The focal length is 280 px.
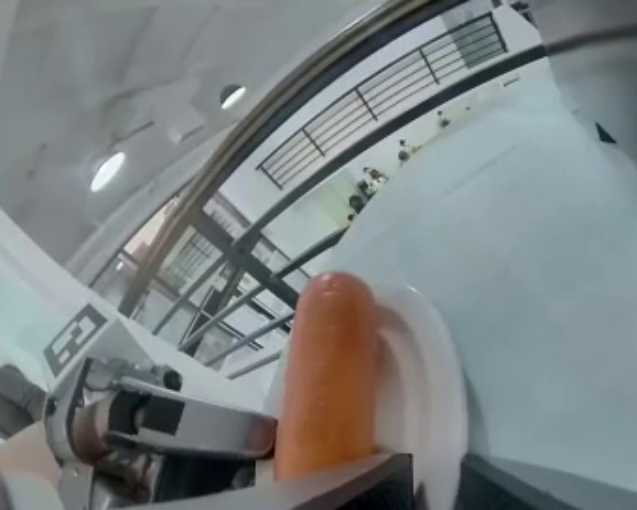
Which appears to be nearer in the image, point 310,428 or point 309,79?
point 310,428

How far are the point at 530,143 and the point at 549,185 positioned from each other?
80 mm

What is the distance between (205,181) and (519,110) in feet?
2.689

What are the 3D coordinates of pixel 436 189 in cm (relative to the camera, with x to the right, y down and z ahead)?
(10.8, -6.7, 25.9)

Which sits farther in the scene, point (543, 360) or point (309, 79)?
point (309, 79)

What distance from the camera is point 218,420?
143 millimetres

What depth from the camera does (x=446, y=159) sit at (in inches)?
11.77

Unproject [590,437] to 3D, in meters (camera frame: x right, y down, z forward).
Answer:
(0.083, 0.058, 0.049)

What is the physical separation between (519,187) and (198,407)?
0.802 feet

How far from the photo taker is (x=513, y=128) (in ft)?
0.800

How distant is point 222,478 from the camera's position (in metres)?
0.146

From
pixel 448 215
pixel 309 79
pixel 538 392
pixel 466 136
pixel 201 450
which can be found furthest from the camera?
pixel 309 79

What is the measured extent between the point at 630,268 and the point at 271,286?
1.091m

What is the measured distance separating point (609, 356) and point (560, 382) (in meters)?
0.022

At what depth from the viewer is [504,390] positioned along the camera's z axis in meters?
0.086

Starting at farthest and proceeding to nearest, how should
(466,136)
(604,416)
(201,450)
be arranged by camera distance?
(466,136) → (201,450) → (604,416)

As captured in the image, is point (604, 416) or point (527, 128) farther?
point (527, 128)

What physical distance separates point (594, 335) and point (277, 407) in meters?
0.210

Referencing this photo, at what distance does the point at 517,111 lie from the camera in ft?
0.891

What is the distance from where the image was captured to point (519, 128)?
236 millimetres

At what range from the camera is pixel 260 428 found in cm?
14.5

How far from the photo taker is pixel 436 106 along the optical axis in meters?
0.608

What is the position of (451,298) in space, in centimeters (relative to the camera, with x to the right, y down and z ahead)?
(7.2, 2.3, 14.4)
